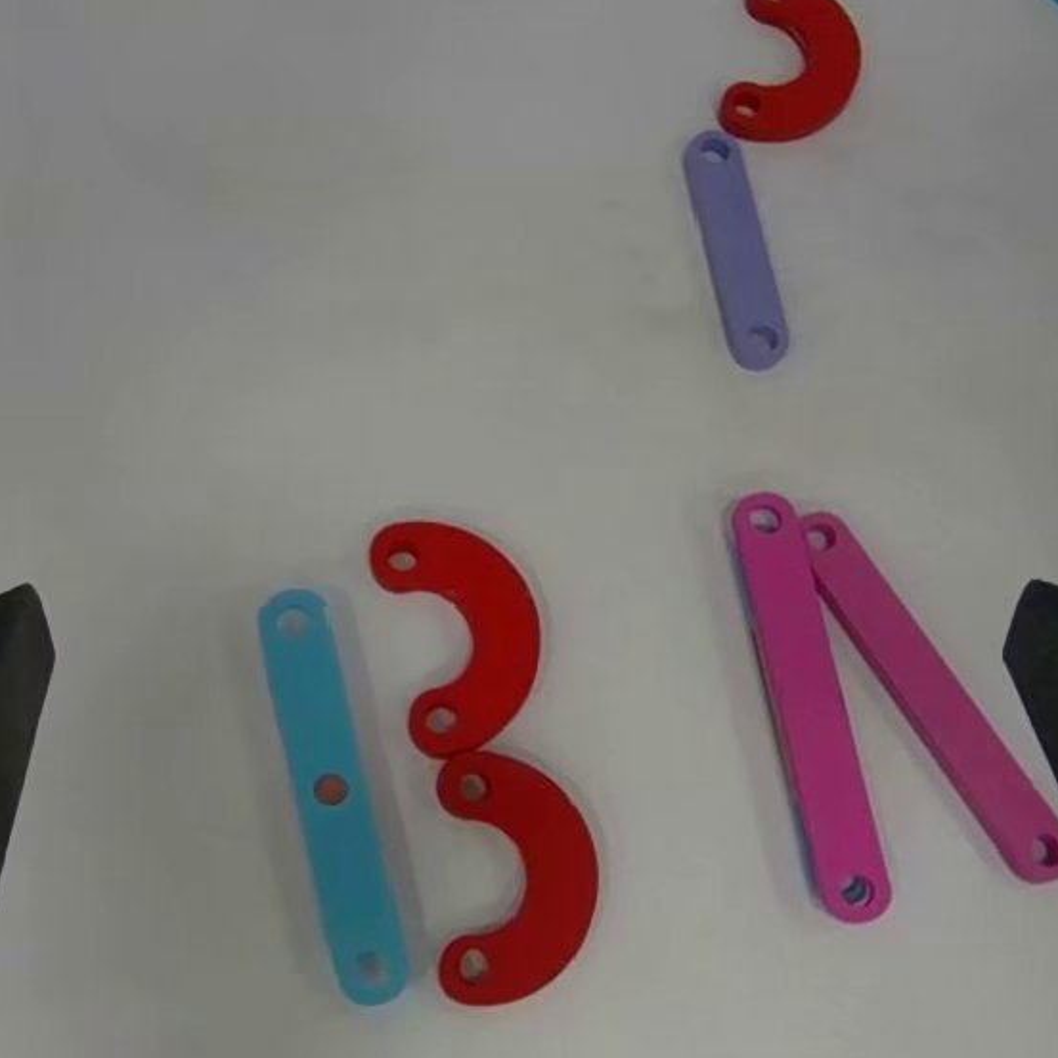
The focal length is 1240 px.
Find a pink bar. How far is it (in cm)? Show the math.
Location: (863, 603)
Edge pixels: (807, 517), (1057, 877)
Size in the image = √((1057 − 807)² + (877 − 517)²) = 438 px
Real size ≈ 12.9 cm
Depth = focal length × real size / size in the image = 1240 × 12.9 / 438 = 36.5 cm
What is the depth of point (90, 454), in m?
0.385
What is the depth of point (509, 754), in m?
0.363
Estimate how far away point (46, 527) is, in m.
0.378
